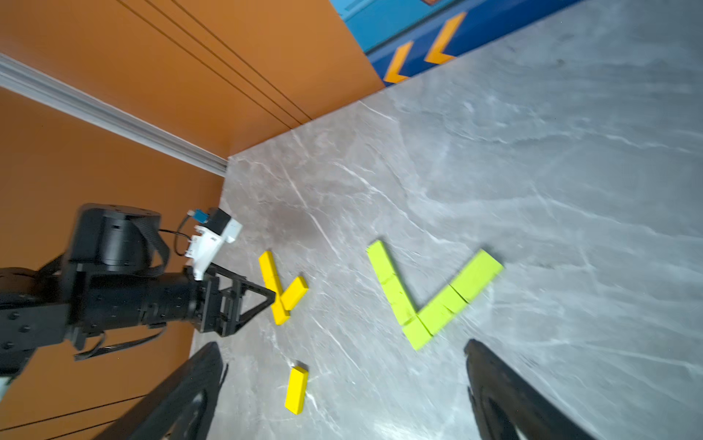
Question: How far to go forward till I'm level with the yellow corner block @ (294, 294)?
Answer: ~31.2 cm.

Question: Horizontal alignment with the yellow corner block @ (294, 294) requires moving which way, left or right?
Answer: Left.

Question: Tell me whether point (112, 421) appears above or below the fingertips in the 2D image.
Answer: Below.

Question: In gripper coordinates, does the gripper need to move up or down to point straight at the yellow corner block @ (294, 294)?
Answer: Down.

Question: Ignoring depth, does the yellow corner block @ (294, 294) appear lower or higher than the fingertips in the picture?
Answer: Higher.

